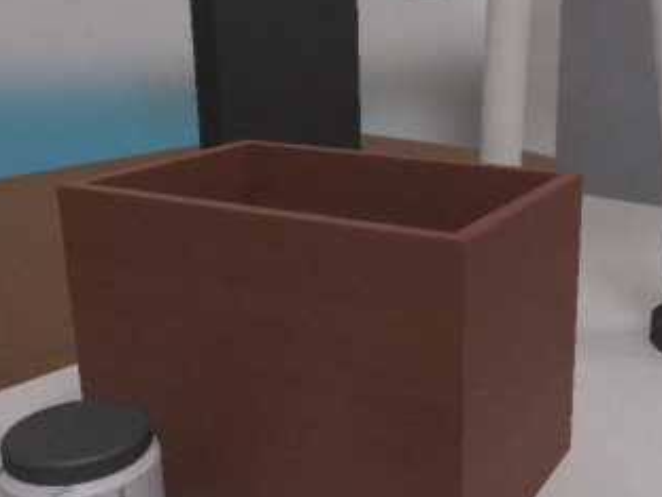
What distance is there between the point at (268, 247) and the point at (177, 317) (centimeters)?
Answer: 9.5
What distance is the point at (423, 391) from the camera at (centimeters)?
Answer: 51.2
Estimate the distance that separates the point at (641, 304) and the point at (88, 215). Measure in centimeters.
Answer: 63.2
